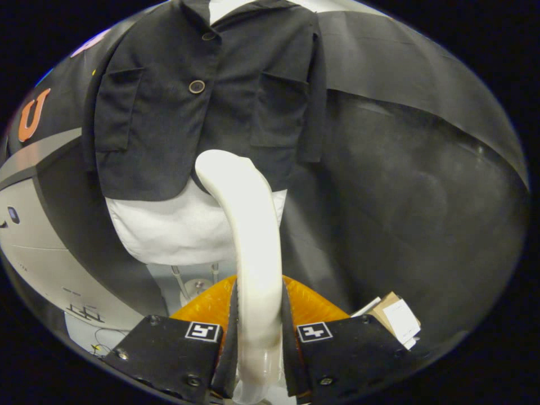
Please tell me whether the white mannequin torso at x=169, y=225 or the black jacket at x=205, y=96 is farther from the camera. The more distant is the white mannequin torso.
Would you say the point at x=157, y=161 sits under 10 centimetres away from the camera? nope
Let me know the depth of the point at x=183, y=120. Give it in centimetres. Maybe 20.1 centimetres.
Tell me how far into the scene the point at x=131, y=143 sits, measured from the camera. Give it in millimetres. Maybe 184 millimetres.
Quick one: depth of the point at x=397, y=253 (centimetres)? Estimated at 45.2 centimetres.
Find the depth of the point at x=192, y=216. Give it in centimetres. I'd estimate 29.2 centimetres.
